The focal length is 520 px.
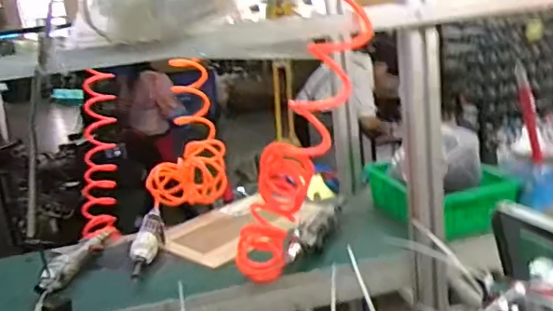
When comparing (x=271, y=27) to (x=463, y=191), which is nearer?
(x=271, y=27)

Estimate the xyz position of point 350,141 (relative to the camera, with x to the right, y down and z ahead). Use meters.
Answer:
(0.156, -0.029, 1.115)

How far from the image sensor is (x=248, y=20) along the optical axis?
0.706 metres

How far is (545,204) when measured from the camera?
0.876 metres

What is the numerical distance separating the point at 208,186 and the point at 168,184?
97mm

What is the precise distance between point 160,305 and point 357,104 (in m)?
0.565

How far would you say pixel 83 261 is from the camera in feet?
2.936

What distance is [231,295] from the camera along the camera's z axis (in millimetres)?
793

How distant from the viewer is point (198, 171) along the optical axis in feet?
3.705

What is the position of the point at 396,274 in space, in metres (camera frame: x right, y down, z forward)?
(0.185, 0.184, 0.824)

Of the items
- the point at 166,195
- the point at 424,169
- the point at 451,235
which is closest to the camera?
the point at 424,169

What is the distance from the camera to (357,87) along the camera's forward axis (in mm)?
1097

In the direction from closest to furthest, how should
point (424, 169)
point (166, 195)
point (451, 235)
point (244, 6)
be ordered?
point (244, 6), point (424, 169), point (451, 235), point (166, 195)

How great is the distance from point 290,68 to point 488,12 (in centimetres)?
49.5

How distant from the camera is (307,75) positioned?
3.900 feet

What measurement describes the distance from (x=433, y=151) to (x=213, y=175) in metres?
0.533

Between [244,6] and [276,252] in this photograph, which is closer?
[244,6]

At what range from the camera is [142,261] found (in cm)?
85.2

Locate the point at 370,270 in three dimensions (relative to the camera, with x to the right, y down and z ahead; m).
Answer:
(0.144, 0.178, 0.819)

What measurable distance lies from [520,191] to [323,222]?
0.327 metres

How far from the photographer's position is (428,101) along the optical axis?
74.4 cm

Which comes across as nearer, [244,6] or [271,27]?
[244,6]

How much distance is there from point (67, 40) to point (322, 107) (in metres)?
0.339
